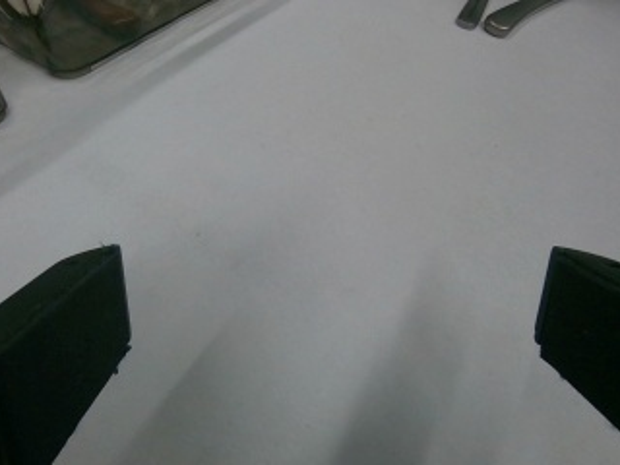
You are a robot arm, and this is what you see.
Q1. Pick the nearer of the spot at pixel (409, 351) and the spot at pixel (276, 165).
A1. The spot at pixel (409, 351)

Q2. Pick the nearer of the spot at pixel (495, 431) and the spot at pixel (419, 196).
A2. The spot at pixel (495, 431)

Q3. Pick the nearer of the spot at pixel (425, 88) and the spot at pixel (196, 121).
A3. The spot at pixel (196, 121)

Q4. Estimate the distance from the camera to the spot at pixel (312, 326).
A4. 129 millimetres

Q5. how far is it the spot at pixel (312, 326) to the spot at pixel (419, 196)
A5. 73 millimetres

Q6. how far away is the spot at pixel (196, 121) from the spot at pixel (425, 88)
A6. 117 millimetres

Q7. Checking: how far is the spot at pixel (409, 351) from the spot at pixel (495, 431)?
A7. 30 millimetres

